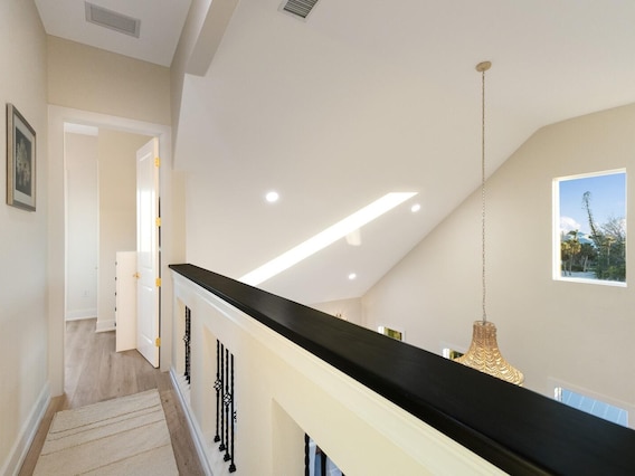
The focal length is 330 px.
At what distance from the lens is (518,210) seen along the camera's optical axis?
4.38m

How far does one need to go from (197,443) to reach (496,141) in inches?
176

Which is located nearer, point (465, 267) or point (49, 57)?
point (49, 57)

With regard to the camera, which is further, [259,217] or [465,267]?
[465,267]

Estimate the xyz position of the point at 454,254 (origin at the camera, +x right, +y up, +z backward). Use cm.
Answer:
(227, -27, -529)

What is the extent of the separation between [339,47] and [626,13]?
6.23 ft

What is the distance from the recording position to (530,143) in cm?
424

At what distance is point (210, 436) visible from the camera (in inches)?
78.3

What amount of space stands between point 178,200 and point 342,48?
206 centimetres

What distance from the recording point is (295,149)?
334 cm

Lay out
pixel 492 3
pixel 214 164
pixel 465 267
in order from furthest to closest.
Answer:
pixel 465 267
pixel 214 164
pixel 492 3

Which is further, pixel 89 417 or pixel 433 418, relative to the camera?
pixel 89 417

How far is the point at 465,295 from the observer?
16.7 ft

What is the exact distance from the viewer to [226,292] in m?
1.56

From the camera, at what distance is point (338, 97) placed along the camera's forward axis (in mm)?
2933

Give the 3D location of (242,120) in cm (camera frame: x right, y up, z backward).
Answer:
(-66, 104, -290)

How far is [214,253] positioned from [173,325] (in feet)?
3.86

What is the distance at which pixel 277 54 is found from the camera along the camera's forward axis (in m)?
2.46

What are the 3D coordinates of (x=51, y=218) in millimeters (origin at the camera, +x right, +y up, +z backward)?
(-2202, 164, -2809)

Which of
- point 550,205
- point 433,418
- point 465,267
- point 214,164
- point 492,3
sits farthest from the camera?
point 465,267

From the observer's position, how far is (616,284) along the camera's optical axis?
3.51 metres

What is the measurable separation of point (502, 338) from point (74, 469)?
16.1 feet

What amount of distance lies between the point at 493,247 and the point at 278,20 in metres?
4.12
